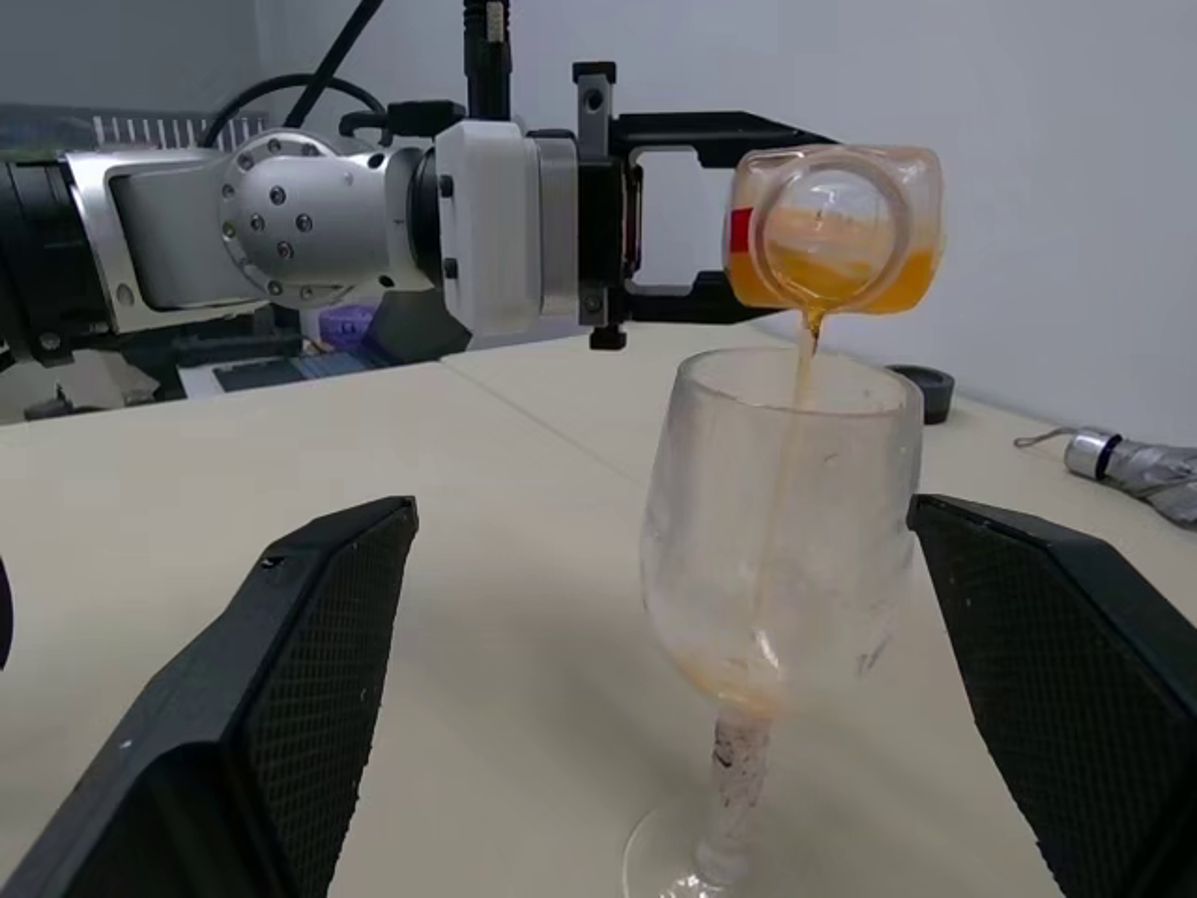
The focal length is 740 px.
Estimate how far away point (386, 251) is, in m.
0.25
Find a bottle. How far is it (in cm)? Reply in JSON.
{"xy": [833, 229], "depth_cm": 19.5}
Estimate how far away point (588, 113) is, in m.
0.22
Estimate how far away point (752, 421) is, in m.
0.17
